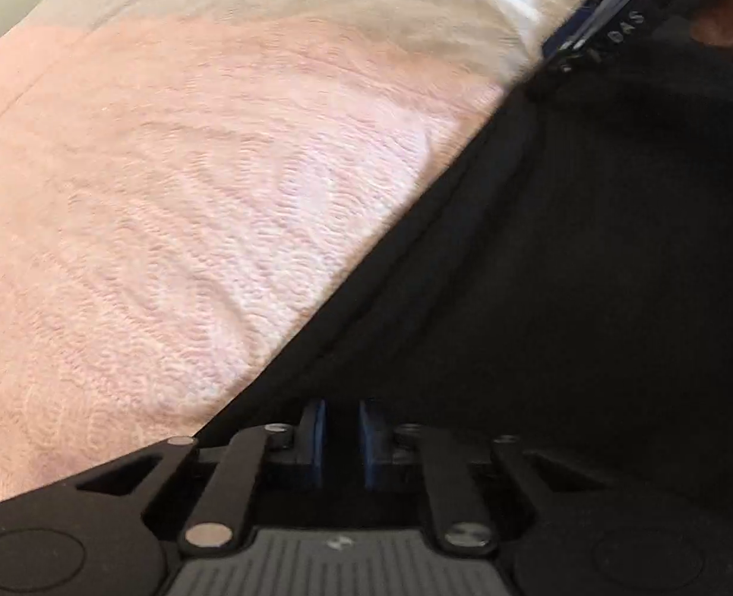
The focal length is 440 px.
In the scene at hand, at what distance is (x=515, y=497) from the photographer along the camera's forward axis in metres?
0.073

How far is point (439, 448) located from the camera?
9.1 cm

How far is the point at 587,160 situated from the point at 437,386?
0.134 m

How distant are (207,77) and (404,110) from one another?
142 millimetres

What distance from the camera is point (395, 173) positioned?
0.197 m

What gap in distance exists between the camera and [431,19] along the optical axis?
279mm

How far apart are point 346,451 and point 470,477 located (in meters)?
0.068

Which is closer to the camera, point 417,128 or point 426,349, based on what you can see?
point 426,349

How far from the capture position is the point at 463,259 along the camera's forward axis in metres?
0.169

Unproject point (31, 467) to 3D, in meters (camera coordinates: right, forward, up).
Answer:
(-0.144, 0.141, -0.073)

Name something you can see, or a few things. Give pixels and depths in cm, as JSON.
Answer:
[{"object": "black garment", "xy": [615, 290], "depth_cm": 15.5}]

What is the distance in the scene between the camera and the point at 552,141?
19.6 cm

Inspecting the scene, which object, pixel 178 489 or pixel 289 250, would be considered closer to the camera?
pixel 178 489

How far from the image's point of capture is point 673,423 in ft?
0.413

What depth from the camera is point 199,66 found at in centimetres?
27.1

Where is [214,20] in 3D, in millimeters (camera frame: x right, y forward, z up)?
(-127, 313, 241)

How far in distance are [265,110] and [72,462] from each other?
204 millimetres
